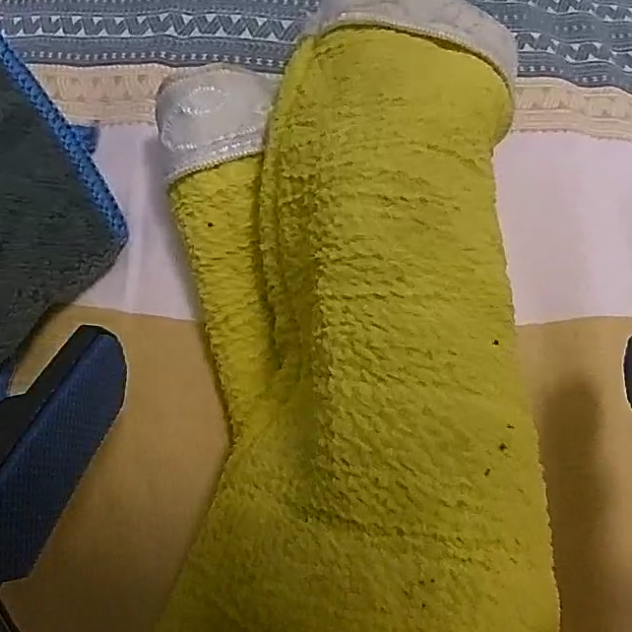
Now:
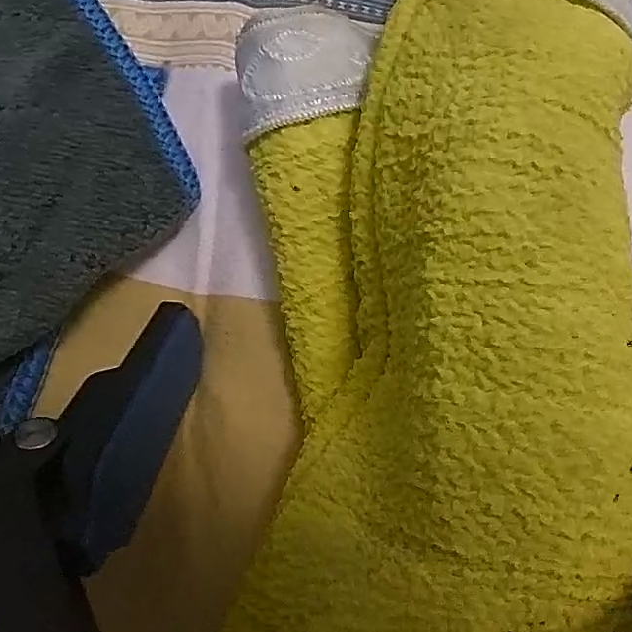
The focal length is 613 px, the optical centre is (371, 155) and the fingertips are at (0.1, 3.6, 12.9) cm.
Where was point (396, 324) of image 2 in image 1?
[304, 338]
